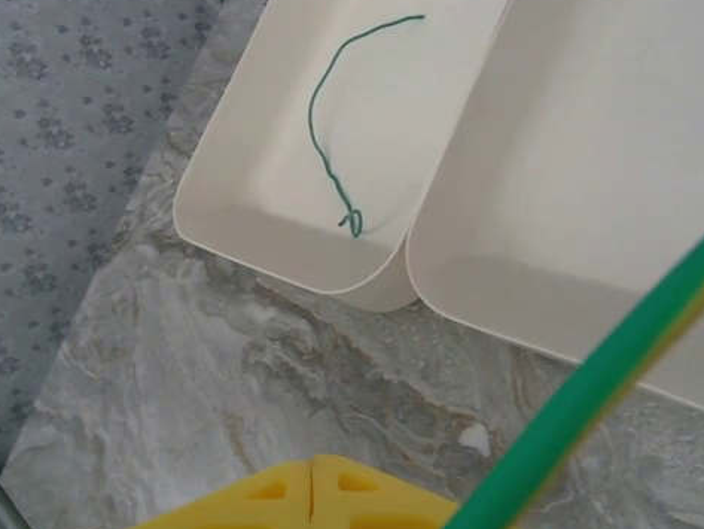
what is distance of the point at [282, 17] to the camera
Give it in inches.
Around 21.8 inches
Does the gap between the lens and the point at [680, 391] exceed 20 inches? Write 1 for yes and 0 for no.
0
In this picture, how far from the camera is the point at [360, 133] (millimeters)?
Around 526 millimeters
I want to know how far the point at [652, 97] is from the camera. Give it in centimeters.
Around 39.0 centimeters
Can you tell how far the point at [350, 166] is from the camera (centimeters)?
Around 51.9 centimeters
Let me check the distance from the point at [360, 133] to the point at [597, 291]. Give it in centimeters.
Around 25.2 centimeters
